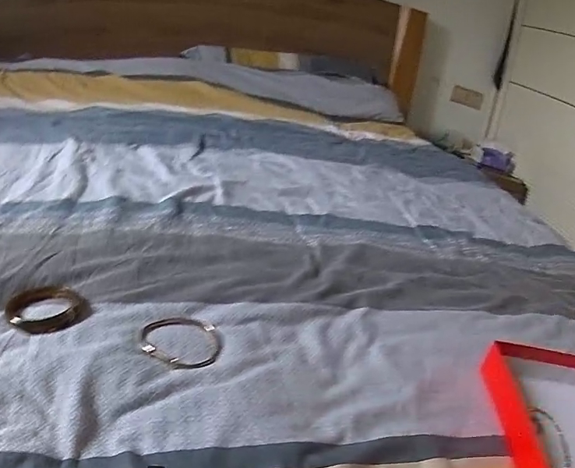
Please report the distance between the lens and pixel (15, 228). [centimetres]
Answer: 53 cm
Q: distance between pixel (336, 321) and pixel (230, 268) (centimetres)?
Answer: 13 cm
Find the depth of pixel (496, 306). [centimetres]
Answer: 58 cm
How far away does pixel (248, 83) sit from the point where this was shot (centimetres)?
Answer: 156 cm
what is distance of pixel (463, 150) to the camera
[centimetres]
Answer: 208 cm
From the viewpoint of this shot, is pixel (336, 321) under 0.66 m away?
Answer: yes
